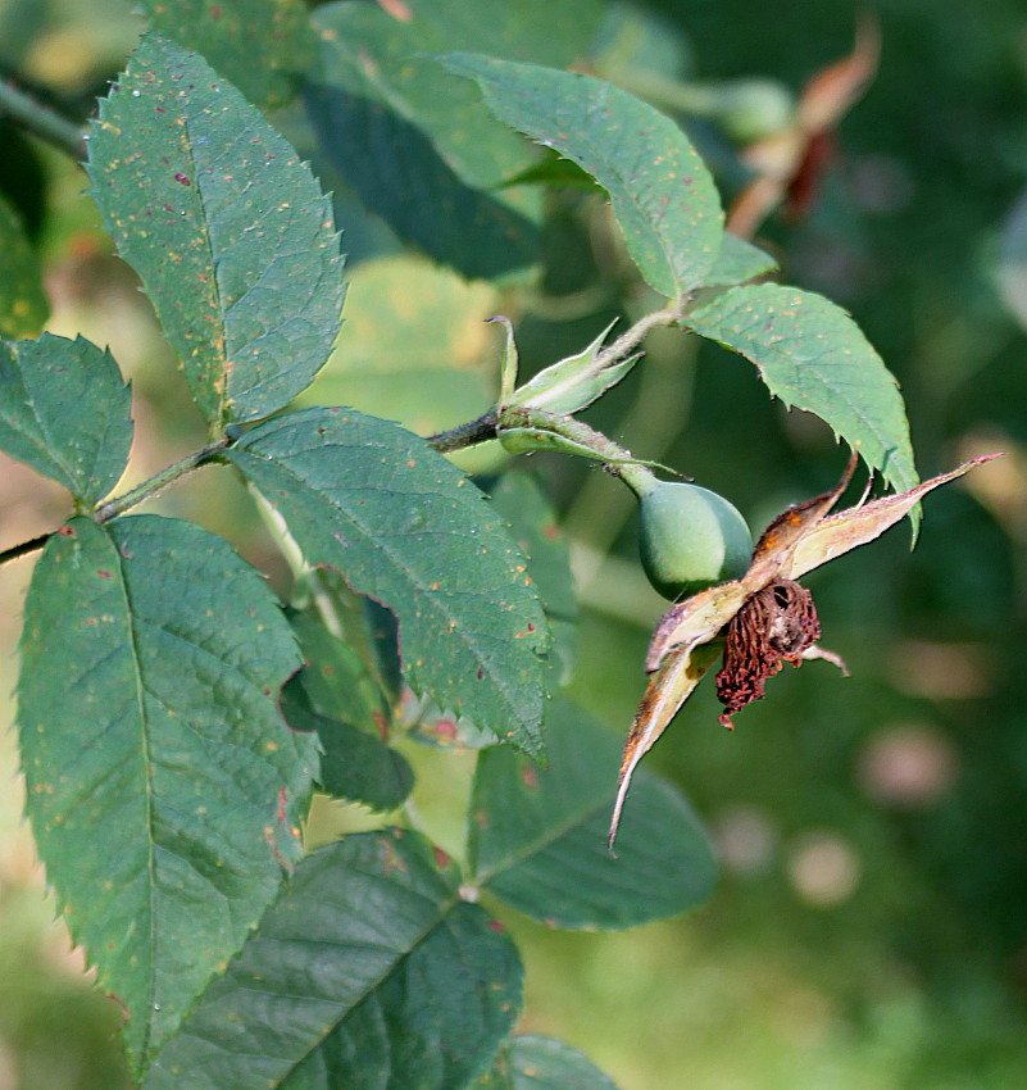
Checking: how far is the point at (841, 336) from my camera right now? Roughly 6.7 inches from the viewpoint.
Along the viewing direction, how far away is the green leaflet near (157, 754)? It's 5.8 inches away.
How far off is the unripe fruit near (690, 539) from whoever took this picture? Roughly 6.3 inches from the viewpoint.
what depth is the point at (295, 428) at Approximately 6.3 inches.
